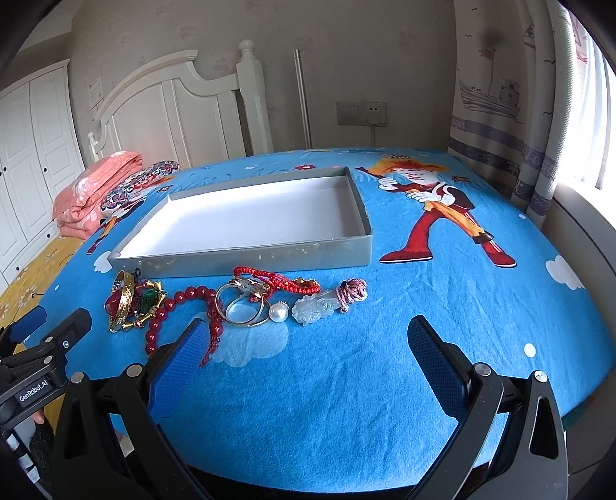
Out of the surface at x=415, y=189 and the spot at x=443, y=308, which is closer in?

the spot at x=443, y=308

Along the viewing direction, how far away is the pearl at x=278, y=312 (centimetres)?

about 16 cm

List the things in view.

A shallow tray, red beaded jewelry, bangles, a pearl, a blue printed cloth, folded pink bedding, a white headboard, a wardrobe, a curtain, a wall socket and black gripper jaws.

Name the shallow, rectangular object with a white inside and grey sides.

An open tray or box lid.

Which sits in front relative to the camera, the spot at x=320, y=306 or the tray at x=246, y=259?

the spot at x=320, y=306

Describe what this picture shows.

A robot gripper faces a surface covered with a blue cartoon-print cloth, where several pieces of jewelry lie in front of a shallow white tray in a bedroom.

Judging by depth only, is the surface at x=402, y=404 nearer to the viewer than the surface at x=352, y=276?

yes

